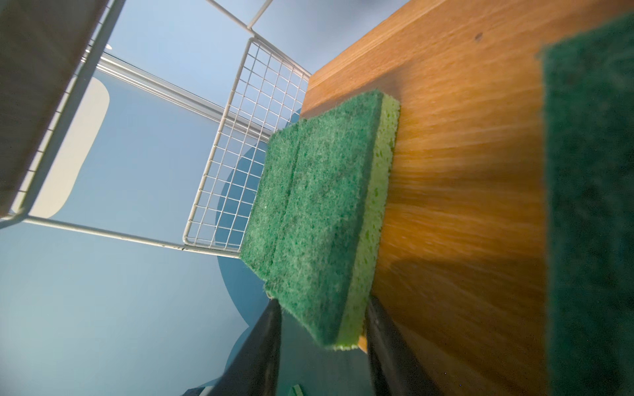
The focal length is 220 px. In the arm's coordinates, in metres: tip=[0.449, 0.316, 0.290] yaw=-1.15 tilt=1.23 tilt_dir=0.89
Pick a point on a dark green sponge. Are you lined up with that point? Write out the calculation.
Dark green sponge: at (578, 318)
Going straight down, the gripper lands at: (326, 314)
Gap right in the image ≈ 0.074 m
Gap up in the image ≈ -0.003 m
Image right, in the arm's axes = (cos(yaw), sin(yaw)) = (cos(-1.15), sin(-1.15)) = (0.408, -0.913)
Image up, in the arm's axes = (-sin(yaw), cos(yaw)) = (0.913, 0.408)
Move = gap right × image right + gap up × image up = 0.074 × (0.408, -0.913) + (-0.003) × (0.913, 0.408) = (0.027, -0.069) m
Goal = tip + move = (0.449, 0.316) + (0.027, -0.069) = (0.476, 0.247) m
Length of the move = √(0.027² + (-0.069)²) = 0.074 m
Lined up (within 0.02 m)? 0.074 ≥ 0.02, so no
